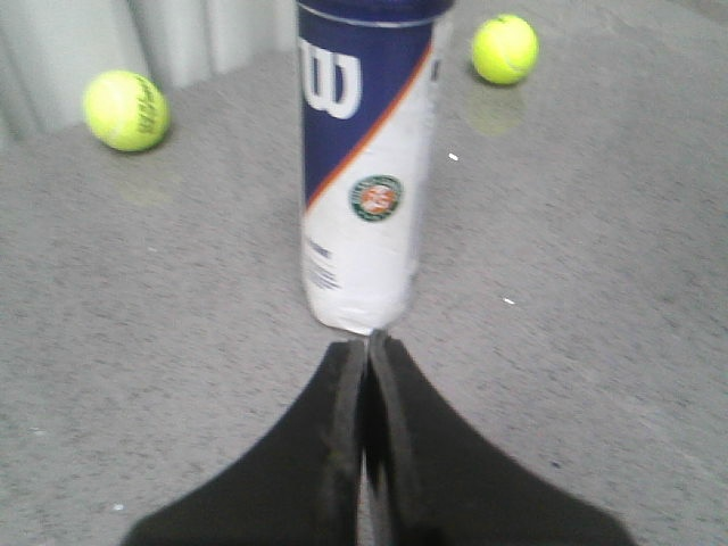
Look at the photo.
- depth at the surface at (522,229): 17.1 in
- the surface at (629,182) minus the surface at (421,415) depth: 16.0 in
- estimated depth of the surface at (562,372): 13.2 in
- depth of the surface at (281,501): 2.3 in
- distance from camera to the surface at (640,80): 23.9 in
